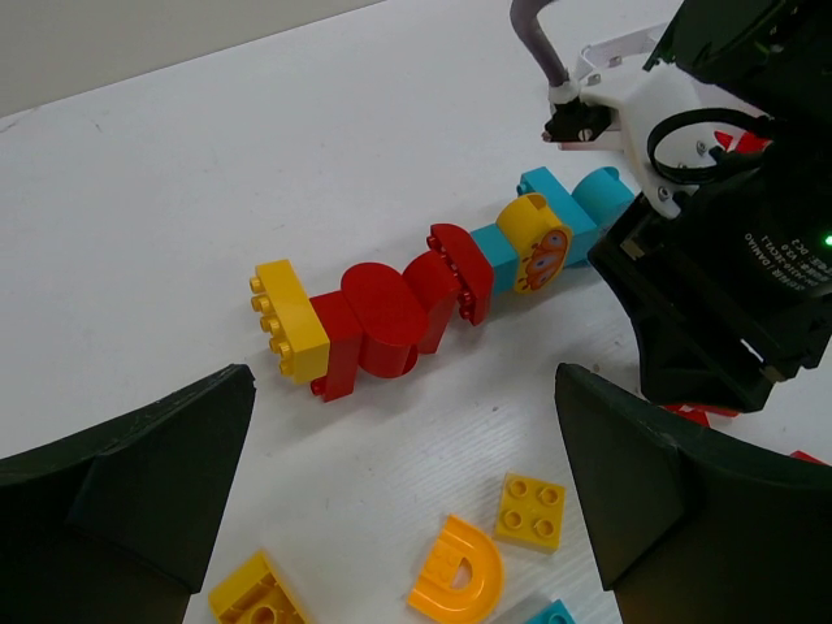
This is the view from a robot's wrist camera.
> Need to know: does aligning with the yellow brick near (529, 516) require a leftward move of the jaws? (Y/N)
N
> How far from the tips of my gripper is the red block near (385, 306)?
My estimate: 13.4 centimetres.
